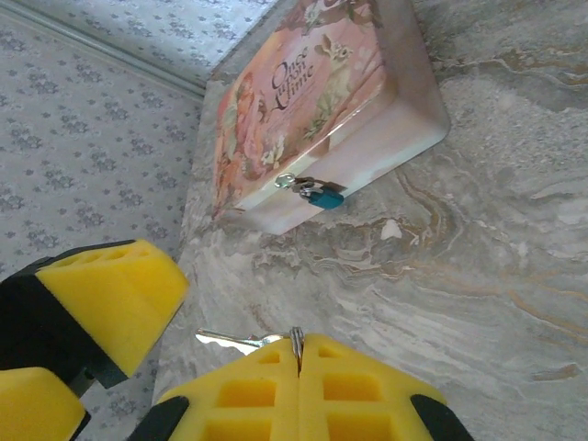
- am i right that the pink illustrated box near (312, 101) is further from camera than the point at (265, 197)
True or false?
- False
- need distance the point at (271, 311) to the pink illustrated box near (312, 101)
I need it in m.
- Straight line: 0.244 meters.
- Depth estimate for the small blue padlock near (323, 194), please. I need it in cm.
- I'd say 33.1 centimeters.
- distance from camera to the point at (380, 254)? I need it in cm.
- I'd say 30.9 centimeters.
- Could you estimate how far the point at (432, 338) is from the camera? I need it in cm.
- Depth: 25.5 centimeters.
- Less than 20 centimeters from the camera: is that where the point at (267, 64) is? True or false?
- False
